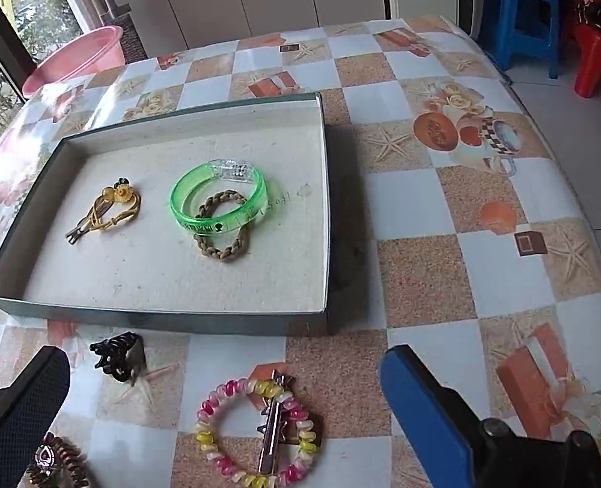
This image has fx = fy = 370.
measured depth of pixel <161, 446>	7.6 inches.
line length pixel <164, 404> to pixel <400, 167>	10.0 inches.
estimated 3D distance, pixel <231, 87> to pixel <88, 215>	8.7 inches.
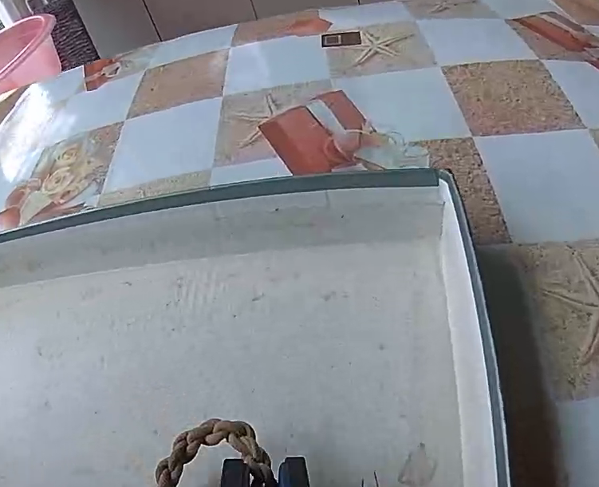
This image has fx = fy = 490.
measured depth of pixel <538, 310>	6.4 inches.
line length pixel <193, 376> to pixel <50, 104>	11.4 inches.
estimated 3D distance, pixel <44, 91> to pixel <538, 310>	15.6 inches.
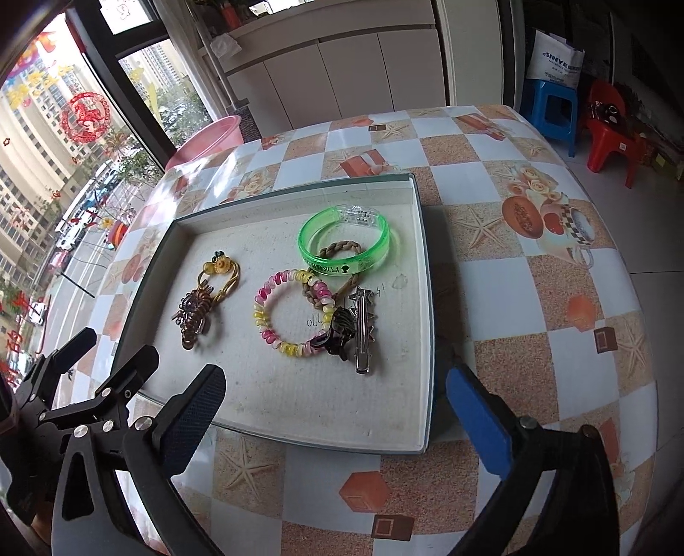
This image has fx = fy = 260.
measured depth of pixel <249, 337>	8.1 inches.
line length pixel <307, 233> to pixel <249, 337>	4.0 inches.
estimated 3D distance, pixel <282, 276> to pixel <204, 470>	7.0 inches.
